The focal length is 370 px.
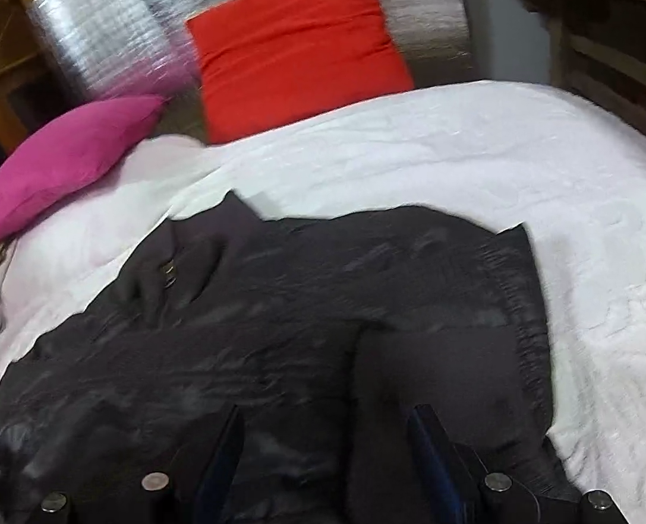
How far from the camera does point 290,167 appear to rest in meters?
0.43

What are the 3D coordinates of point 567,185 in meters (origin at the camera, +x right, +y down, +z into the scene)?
(0.215, -0.076, 0.268)

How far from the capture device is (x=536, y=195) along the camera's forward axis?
270 mm

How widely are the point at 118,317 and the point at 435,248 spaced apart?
0.910ft

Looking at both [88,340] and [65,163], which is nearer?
[88,340]

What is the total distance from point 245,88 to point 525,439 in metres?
0.69

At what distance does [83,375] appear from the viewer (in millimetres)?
214

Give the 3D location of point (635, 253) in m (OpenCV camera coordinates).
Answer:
(0.231, -0.017, 0.199)

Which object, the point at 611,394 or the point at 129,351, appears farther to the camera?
the point at 129,351

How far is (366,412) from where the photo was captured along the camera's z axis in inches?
5.71

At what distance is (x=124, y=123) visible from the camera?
564mm

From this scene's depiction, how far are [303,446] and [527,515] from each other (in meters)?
0.10

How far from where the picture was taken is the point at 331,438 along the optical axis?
13.9 cm

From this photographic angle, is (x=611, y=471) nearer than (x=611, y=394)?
Yes

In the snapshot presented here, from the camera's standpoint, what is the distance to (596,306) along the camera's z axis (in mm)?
185

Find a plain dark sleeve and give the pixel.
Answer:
(457, 378)

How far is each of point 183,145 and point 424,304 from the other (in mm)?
565

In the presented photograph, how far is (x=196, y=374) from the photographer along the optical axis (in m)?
0.18
